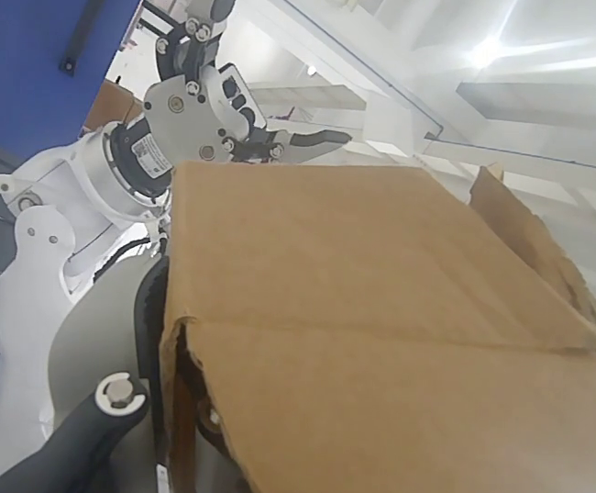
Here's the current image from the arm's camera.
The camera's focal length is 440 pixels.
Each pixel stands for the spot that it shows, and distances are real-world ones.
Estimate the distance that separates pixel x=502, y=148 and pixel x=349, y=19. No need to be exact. Close to 324 centimetres.
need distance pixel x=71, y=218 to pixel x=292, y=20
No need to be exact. About 770 centimetres.
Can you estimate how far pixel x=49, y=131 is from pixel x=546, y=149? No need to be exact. About 809 centimetres, straight-line.
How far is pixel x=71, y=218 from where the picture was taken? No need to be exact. 33 centimetres, roughly.
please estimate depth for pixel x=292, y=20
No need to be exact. The depth is 723 centimetres.
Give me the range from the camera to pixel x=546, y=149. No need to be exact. About 757 centimetres from the camera.
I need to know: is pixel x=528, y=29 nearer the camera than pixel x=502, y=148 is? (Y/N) Y.
